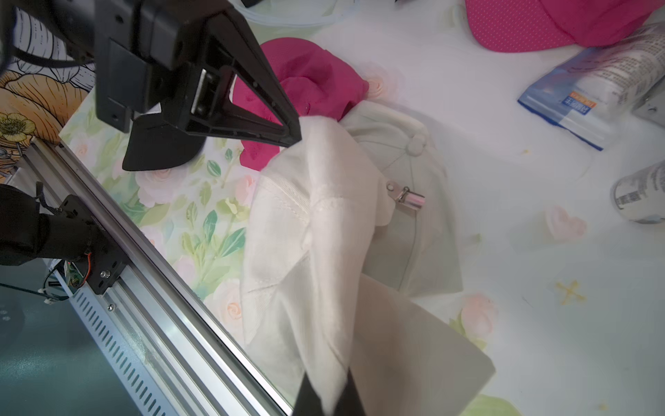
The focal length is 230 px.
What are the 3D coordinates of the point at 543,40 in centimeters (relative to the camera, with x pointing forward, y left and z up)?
(28.2, -26.4, 20.1)

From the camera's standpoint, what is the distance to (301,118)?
16.1 cm

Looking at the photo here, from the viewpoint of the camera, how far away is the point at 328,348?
0.08 meters

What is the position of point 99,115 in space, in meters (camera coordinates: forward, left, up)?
(0.128, 0.125, 0.052)

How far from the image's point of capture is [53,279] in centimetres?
37.6

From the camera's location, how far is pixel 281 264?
14.6cm

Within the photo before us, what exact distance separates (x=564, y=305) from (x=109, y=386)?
584 millimetres

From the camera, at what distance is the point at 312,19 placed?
0.38m

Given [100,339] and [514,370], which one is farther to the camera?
[100,339]

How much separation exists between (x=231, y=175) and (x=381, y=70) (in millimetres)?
266

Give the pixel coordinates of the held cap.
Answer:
(306, 234)

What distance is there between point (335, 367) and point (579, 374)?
29.7 cm

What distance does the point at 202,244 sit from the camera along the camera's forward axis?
0.35m

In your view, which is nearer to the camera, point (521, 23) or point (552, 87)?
point (552, 87)

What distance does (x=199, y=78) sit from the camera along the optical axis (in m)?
0.13

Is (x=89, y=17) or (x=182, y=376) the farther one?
(x=182, y=376)

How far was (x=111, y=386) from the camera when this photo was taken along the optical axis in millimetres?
335

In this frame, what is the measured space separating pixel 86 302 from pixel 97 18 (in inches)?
17.70
